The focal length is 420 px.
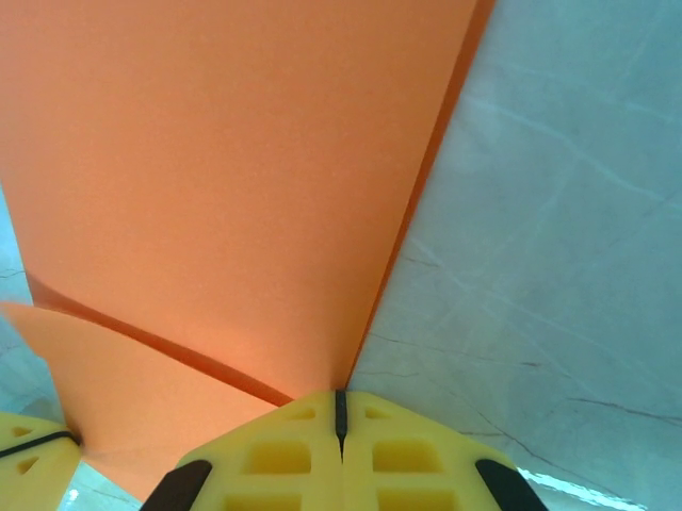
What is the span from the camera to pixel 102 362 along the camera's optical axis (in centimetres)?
13.0

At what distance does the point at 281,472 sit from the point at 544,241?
5.8 centimetres

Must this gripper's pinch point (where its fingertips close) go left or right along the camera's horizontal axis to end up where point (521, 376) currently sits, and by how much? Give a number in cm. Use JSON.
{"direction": "right", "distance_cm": 3.1}

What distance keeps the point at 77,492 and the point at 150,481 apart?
6.3 centimetres

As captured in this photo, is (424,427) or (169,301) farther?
(169,301)

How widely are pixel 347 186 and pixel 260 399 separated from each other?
0.062 metres

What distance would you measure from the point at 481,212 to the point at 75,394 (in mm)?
150

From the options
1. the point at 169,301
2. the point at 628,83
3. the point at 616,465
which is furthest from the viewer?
the point at 169,301

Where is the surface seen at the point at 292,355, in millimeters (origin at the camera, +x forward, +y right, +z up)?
(93, -10, -22)

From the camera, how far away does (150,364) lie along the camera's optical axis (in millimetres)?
119

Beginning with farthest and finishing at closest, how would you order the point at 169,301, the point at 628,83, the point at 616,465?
the point at 169,301
the point at 616,465
the point at 628,83

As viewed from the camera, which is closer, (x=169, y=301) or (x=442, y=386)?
(x=442, y=386)

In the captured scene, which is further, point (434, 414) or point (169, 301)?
point (169, 301)

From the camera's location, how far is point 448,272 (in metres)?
0.071

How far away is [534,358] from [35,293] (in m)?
0.142

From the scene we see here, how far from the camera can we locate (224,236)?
8.8 cm

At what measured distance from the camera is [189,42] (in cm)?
7.4

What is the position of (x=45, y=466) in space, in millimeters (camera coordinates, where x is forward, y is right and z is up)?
(139, -98, -71)

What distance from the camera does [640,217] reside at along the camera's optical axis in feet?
0.183

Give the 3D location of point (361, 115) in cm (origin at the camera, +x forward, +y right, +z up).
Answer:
(6.6, 0.4, 2.2)

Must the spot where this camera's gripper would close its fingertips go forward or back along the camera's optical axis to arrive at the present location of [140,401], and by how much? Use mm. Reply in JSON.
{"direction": "forward", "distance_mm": 37}

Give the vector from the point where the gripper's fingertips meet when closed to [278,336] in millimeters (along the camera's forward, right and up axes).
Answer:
(0, -14, 17)

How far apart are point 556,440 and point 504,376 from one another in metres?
0.015

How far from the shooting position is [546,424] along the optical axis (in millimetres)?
74

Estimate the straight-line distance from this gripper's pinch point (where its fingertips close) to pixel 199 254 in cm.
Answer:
4.8

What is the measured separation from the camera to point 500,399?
7.6 cm

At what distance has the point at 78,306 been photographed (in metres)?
0.123
